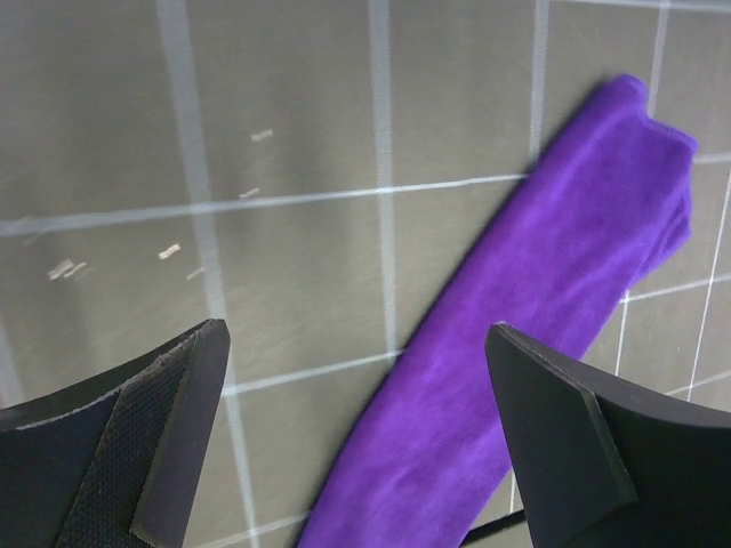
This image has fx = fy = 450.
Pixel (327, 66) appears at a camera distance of 9.3 inches.
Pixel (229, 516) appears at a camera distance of 11.3 inches.
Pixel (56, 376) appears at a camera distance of 9.0 inches.
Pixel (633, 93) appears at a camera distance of 11.7 inches.
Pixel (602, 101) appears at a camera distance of 11.7 inches.
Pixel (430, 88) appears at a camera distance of 10.2 inches.
